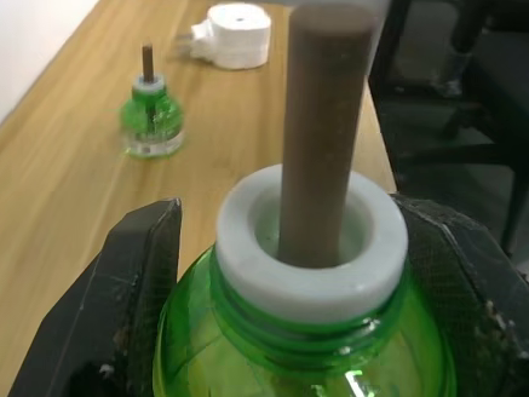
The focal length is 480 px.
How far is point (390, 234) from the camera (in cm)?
6.8
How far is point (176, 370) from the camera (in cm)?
6.8
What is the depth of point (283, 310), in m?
0.061
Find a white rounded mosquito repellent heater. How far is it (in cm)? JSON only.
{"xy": [234, 34], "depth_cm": 42.5}
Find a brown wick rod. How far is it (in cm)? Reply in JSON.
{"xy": [328, 124], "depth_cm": 5.7}
